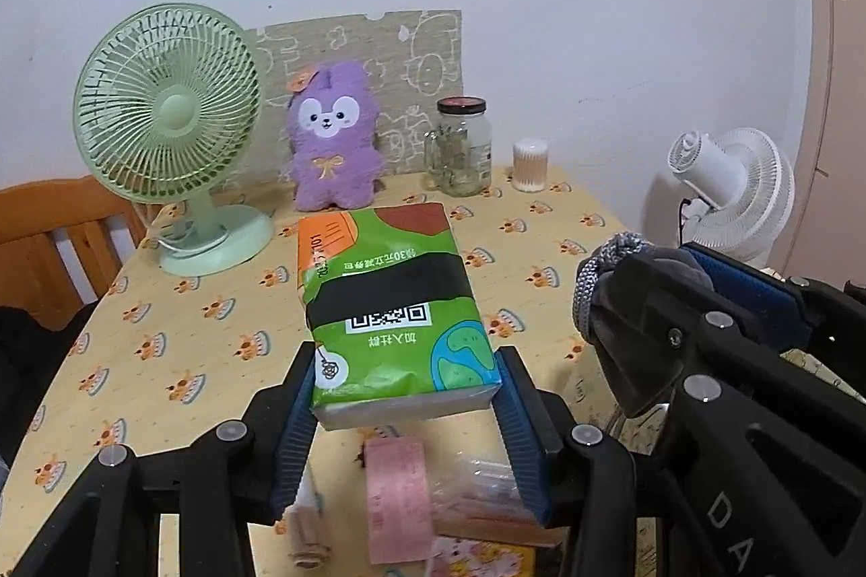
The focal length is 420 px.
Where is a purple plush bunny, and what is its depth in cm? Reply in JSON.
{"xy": [334, 139], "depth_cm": 57.0}
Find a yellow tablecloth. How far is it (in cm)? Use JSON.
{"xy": [186, 314], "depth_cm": 41.1}
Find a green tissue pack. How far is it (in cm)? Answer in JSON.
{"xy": [394, 308], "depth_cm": 11.6}
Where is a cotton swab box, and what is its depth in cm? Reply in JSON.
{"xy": [530, 164], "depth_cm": 60.9}
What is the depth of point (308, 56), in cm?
59.9
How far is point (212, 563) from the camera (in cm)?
4.3
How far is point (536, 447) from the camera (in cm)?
7.4
